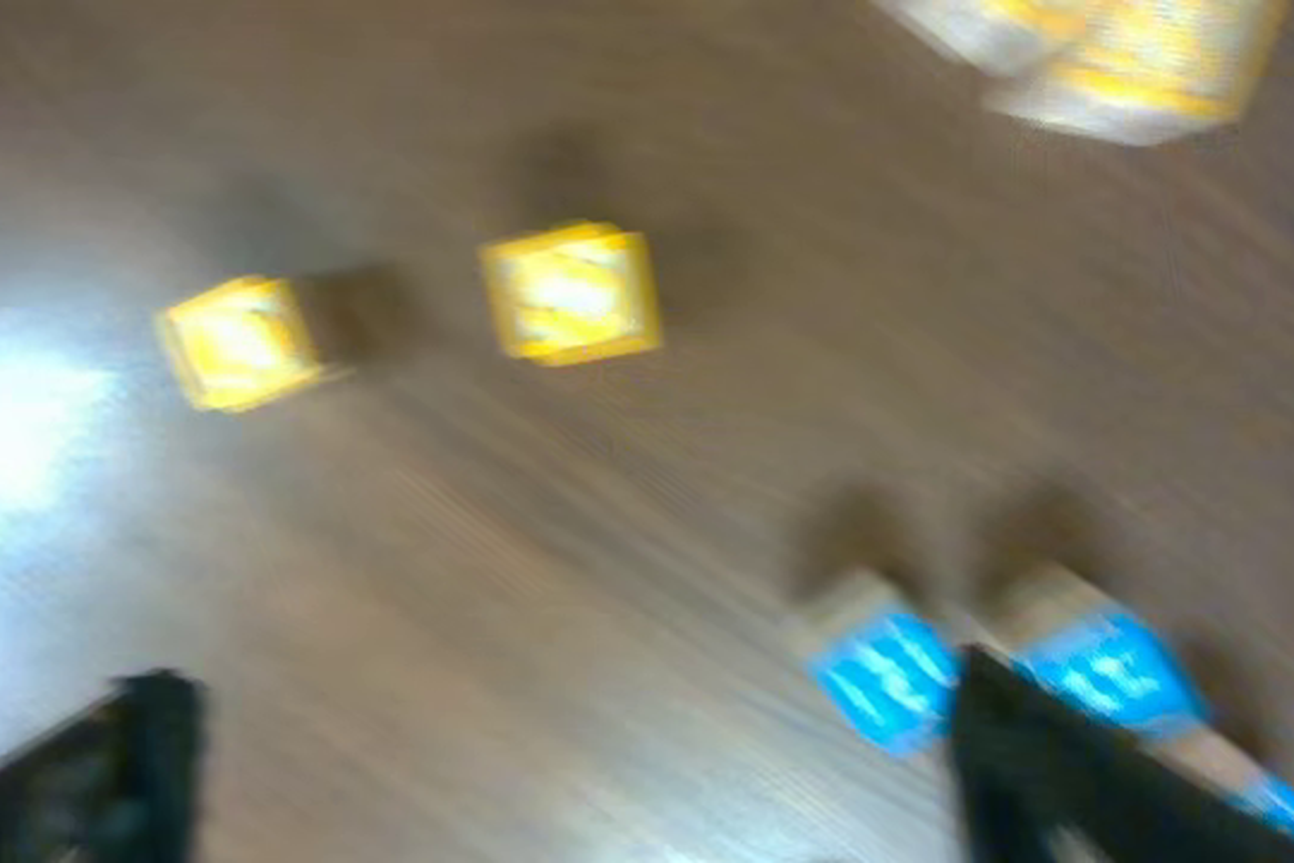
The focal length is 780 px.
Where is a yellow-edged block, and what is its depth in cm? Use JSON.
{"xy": [566, 276], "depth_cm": 20.1}
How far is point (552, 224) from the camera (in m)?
0.229
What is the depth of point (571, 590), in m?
0.248
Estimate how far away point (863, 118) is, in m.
0.213
